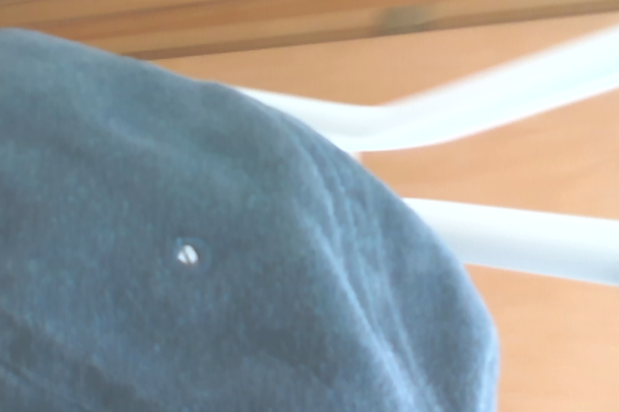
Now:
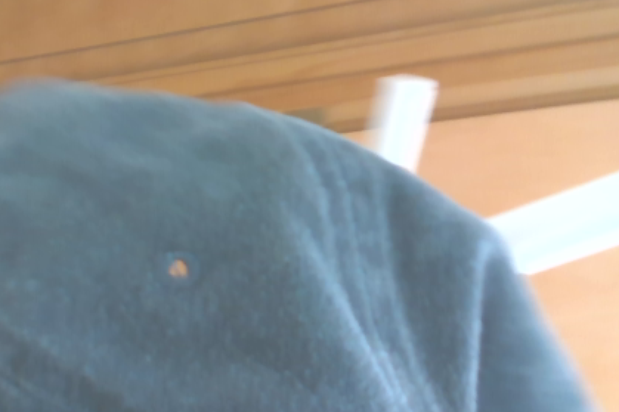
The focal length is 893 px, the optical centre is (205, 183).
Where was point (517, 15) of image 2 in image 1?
out of view
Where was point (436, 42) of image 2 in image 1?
out of view
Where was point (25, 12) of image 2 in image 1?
out of view
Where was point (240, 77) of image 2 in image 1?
out of view
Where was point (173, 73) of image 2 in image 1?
out of view
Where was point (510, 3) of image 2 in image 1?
out of view
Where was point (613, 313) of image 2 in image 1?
out of view
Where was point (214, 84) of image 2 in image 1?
out of view
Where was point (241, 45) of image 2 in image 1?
out of view
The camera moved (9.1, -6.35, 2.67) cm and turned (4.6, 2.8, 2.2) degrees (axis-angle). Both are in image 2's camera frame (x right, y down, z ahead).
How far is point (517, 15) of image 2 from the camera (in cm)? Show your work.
Match in image 1: out of view, so can't triangulate
Depth ≈ 142.8 cm
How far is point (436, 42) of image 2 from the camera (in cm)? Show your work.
Match in image 1: out of view, so can't triangulate
Depth ≈ 146.2 cm
